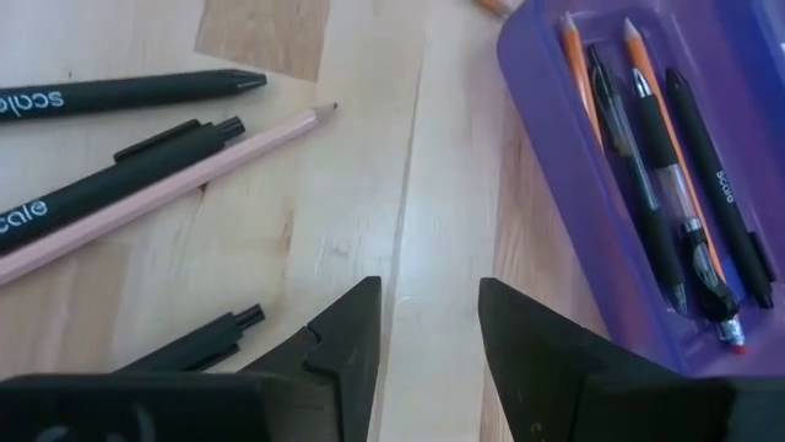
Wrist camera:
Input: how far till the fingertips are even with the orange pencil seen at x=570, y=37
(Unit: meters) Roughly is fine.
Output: It's 0.12 m.
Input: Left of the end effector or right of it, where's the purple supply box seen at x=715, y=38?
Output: Should be right.
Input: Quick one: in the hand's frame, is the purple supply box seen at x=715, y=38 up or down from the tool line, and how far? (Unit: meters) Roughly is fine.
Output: The up/down move of the end effector in its own frame that lines it up with the purple supply box seen at x=715, y=38 is 0.08 m up.
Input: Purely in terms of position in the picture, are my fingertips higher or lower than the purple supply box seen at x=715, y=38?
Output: In the picture, the fingertips appear lower than the purple supply box seen at x=715, y=38.
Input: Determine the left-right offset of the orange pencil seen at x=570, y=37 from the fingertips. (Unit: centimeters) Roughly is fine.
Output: For the orange pencil seen at x=570, y=37: 8 cm to the right.
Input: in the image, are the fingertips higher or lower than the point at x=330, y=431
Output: In the image, the fingertips appear higher than the point at x=330, y=431.
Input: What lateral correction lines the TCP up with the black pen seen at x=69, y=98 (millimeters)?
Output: Something like 115 mm to the left.
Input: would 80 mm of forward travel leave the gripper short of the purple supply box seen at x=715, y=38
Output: Yep
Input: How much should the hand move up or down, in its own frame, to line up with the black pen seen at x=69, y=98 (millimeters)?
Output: The up/down move of the end effector in its own frame that lines it up with the black pen seen at x=69, y=98 is 49 mm up.
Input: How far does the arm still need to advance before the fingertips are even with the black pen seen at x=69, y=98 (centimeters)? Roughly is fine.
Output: 4 cm forward.
